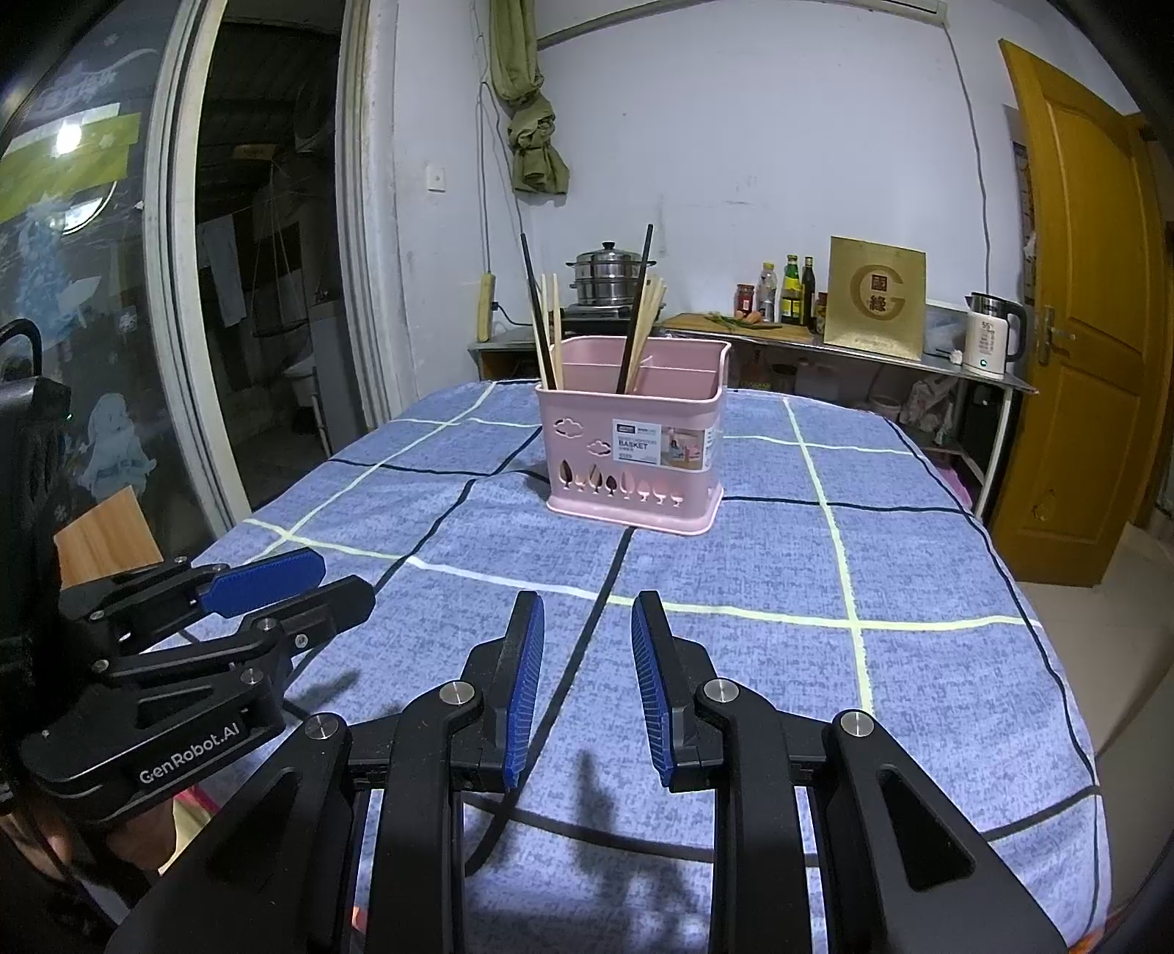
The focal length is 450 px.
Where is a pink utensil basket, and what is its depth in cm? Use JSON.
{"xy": [637, 459], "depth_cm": 34.6}
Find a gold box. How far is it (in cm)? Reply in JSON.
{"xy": [874, 282], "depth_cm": 91.6}
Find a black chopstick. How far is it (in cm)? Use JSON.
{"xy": [633, 319], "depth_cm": 33.5}
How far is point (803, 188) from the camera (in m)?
1.203
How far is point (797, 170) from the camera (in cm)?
117.8
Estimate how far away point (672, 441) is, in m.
0.327
